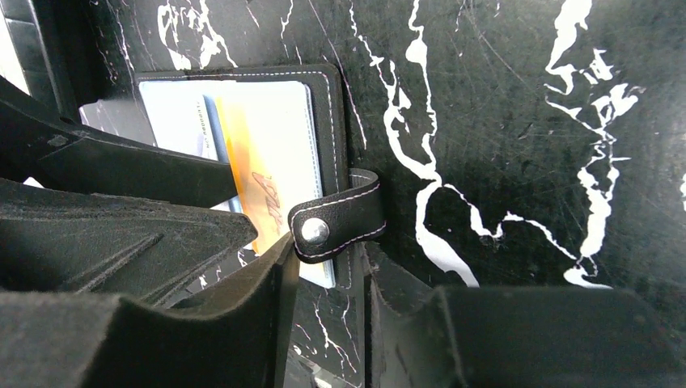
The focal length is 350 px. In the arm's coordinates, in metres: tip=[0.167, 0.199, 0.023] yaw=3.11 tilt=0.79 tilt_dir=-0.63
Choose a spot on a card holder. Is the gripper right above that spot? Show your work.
Card holder: at (353, 226)
Where the gripper would land: (342, 227)
Offset right in the picture ≈ 0.020 m
Offset up in the picture ≈ 0.018 m
Picture right, in the arm's axes = (cos(yaw), sin(yaw)) = (cos(3.11), sin(3.11)) = (-1.000, 0.032)
Picture up, in the arm's axes = (-sin(yaw), cos(yaw)) = (-0.032, -1.000)
Move = offset right · picture right + offset up · picture up = 0.020 · (-1.000, 0.032) + 0.018 · (-0.032, -1.000) = (-0.021, -0.017) m
Target = tip + move = (0.167, 0.199) + (-0.021, -0.017) = (0.146, 0.182) m
Length of the move = √((-0.021)² + (-0.017)²) = 0.027 m
Lined up (within 0.02 m)? 0.027 ≥ 0.02, so no
